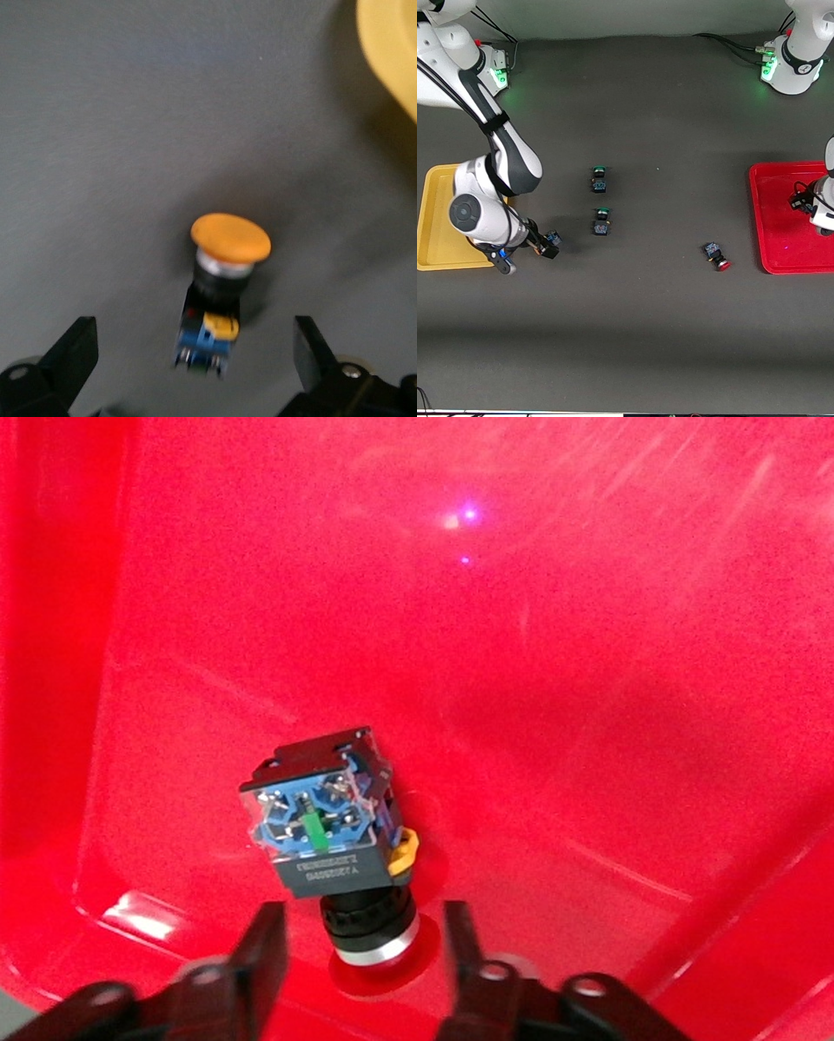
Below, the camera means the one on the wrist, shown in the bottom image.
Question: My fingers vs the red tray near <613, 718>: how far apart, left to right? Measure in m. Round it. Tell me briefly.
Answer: It's 0.07 metres right.

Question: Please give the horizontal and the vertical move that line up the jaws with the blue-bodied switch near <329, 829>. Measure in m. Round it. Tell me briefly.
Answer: Go 0.01 metres left and 0.04 metres up.

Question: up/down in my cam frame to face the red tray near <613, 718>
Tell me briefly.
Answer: The gripper should go up.

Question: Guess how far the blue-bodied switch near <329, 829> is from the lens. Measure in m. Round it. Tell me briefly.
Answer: The camera is 0.14 metres from the blue-bodied switch near <329, 829>.

